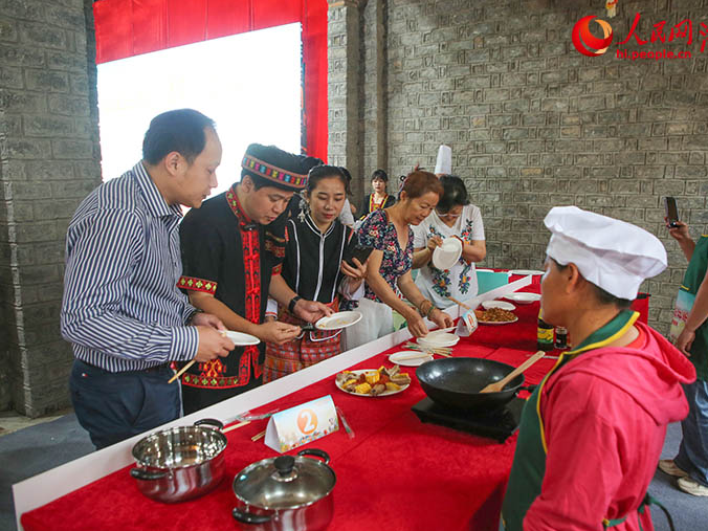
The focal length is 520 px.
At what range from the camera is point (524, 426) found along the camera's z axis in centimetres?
105

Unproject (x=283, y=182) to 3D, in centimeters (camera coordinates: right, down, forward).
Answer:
(-25, -29, 183)

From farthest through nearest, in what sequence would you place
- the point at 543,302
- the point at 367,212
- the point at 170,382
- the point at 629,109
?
the point at 367,212 → the point at 629,109 → the point at 170,382 → the point at 543,302

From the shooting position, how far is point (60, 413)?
143 inches

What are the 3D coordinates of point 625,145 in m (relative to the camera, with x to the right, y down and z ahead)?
(2.69, -1.19, 5.05)

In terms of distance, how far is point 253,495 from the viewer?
1.08 metres

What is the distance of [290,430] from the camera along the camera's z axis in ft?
4.58

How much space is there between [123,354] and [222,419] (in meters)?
0.36

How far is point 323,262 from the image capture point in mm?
2341

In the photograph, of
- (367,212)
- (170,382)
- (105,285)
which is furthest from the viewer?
(367,212)

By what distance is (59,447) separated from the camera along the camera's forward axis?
3.13 metres

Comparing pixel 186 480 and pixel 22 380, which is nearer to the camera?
pixel 186 480

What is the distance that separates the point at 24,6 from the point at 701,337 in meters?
4.35

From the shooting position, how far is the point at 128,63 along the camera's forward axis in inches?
326

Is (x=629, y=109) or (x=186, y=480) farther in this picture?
(x=629, y=109)

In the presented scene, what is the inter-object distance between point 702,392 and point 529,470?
2.05 metres

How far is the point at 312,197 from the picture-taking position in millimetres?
2276

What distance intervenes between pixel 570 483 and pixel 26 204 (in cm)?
365

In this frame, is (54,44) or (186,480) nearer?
(186,480)

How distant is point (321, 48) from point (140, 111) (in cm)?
365

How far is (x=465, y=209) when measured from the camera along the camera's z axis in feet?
11.2

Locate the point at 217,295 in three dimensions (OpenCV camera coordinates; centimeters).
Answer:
(-50, 11, 191)

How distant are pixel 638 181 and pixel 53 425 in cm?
537
